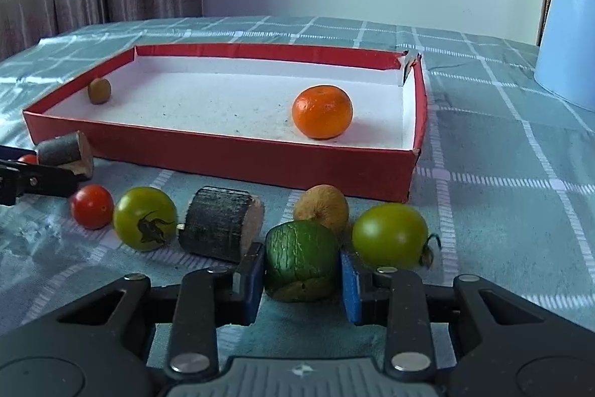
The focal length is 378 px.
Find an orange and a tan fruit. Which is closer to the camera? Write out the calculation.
Orange: at (322, 111), depth ≈ 26.8 cm
Tan fruit: at (322, 207), depth ≈ 18.3 cm
Compare the depths: 18.3 < 26.8
Closer to the camera: tan fruit
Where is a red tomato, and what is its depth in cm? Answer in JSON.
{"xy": [92, 206], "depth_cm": 19.0}
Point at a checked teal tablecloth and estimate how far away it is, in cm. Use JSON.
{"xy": [557, 230], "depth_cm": 18.9}
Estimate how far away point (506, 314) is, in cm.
7.3
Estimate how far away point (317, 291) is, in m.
0.132
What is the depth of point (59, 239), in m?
0.185
